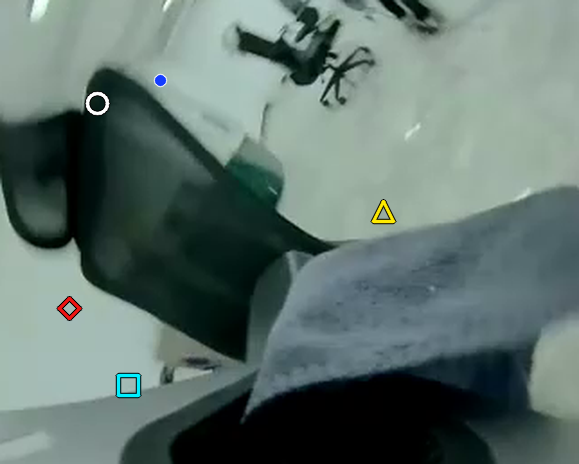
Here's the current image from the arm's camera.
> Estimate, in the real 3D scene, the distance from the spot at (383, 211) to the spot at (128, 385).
1.78 m
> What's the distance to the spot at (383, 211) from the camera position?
1.29 m
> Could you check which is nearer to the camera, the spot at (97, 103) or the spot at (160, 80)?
the spot at (97, 103)
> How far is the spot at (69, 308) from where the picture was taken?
1.52 m
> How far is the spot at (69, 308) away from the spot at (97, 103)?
1.75 m
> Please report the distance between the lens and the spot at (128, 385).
1.41 m
